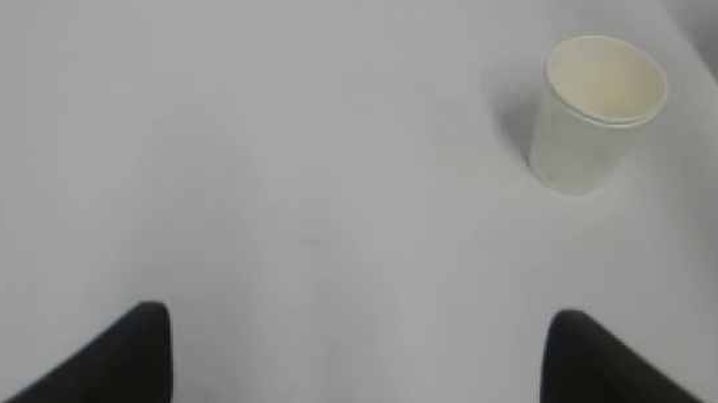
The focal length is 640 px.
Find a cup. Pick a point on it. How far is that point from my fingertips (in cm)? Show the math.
Where the fingertips would meet: at (363, 336), depth ≈ 12.0 cm
Cup: at (604, 92), depth ≈ 39.8 cm
Forward = object depth − fingertip depth = 39.8 − 12.0 = 27.8 cm
Right of the fingertips ≈ 15.2 cm
Down from the fingertips ≈ -7.7 cm
Total distance = √(forward² + right² + down²) = √(27.8² + 15.2² + (-7.7)²) = 32.6 cm
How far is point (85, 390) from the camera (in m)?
0.087
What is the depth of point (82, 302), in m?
0.377
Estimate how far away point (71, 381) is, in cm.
8.9
